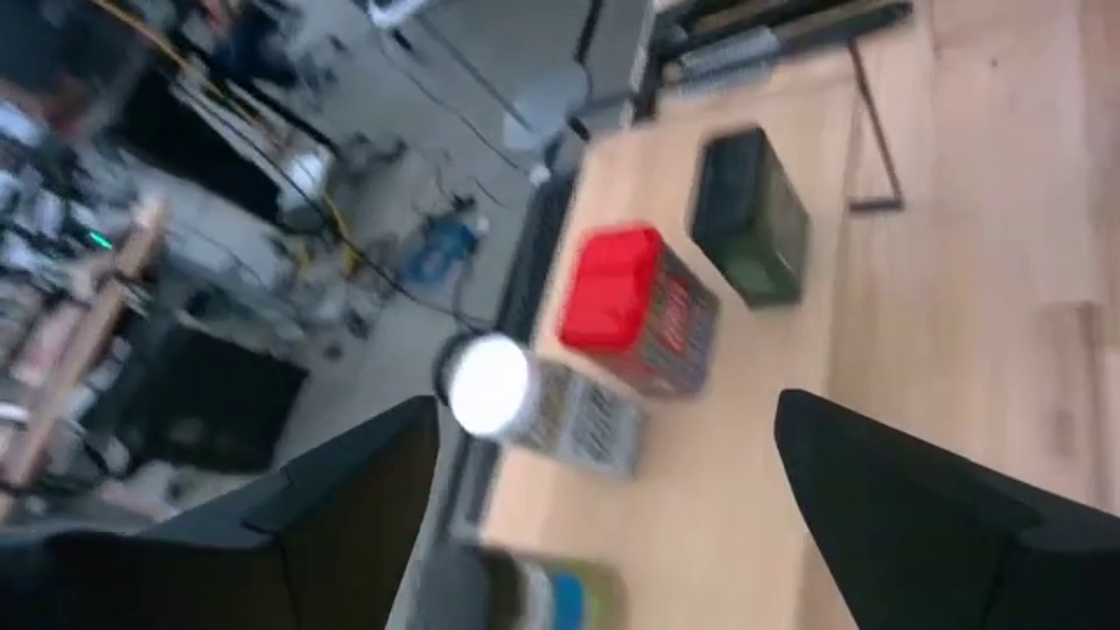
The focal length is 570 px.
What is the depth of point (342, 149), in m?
2.874
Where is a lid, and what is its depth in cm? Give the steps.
Pixel: (496, 377)
Endpoints: (494, 335), (494, 438)
Size in the image = 438 − 335 = 103 px
Actual size ≈ 4.8 cm
Distance = focal length × actual size / size in the image = 570 × 4.8 / 103 = 26.6 cm
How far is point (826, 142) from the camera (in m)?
0.332
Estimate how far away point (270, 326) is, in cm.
259.6
